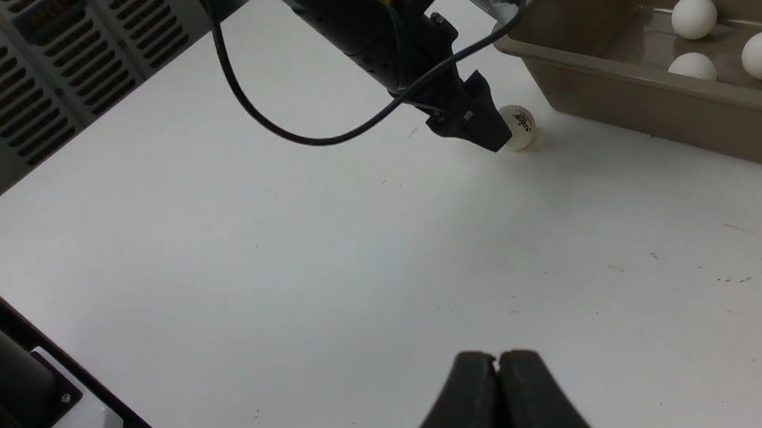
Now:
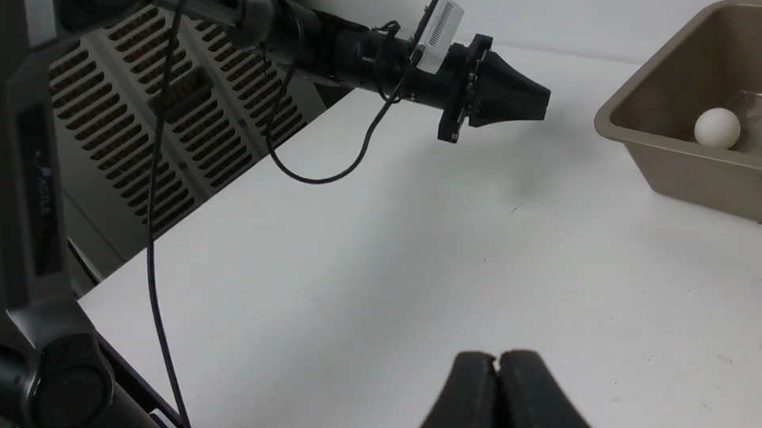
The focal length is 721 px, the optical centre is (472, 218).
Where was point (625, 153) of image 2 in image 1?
[524, 68]
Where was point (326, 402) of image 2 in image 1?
[222, 331]
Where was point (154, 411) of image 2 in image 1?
[36, 349]
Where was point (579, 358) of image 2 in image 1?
[479, 274]
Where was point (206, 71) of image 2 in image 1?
out of view
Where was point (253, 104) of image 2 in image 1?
[133, 24]
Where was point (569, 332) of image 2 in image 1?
[470, 249]
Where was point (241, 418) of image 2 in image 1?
[133, 352]
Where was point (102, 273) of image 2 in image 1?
out of view
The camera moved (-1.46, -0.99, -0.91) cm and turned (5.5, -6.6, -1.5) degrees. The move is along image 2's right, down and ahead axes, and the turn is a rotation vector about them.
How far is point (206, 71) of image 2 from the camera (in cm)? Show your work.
In image 1: out of view, so can't triangulate
Depth by eye ≈ 105.9 cm
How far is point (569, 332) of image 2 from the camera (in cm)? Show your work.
In image 1: (470, 249)
Lens distortion: small
With the camera's turn undone = (470, 249) rotated by (-5.5, 6.6, 1.5) degrees = (552, 320)
Parallax in x = 552 - 569 = -17 px
Pixels from centre = 552 - 472 = 80 px
Depth = (focal length * move right - pixels from centre * move ahead) / parallax = (721 * (-1.46) - 80 * (-0.91)) / (-17) = (-1052.66 - (-72.8)) / (-17) = -979.86 / (-17) = 57.6 cm
